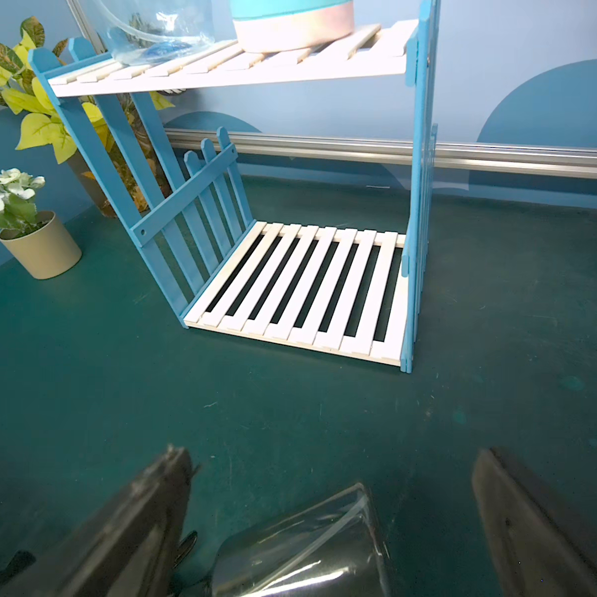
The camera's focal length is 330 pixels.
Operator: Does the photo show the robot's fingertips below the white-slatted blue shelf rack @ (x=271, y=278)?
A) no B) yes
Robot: B)
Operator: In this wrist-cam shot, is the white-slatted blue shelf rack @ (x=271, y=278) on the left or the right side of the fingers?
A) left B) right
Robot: A)
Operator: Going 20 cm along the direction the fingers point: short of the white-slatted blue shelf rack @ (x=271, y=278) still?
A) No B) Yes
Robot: B)
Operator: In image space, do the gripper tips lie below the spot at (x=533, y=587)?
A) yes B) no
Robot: B)
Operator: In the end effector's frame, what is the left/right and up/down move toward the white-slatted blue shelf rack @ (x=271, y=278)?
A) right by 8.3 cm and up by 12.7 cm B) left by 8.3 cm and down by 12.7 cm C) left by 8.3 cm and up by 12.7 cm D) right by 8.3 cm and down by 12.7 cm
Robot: B)
